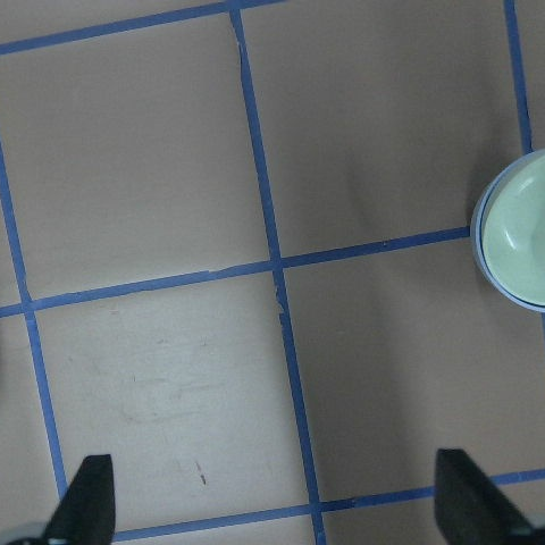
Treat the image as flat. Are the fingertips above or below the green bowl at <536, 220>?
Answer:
below
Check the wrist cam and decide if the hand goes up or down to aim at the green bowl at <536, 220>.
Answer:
up
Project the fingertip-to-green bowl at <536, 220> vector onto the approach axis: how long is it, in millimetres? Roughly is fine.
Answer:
approximately 279 mm
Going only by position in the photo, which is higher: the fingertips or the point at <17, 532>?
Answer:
the fingertips
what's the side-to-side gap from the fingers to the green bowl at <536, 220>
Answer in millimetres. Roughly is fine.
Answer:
right 235 mm
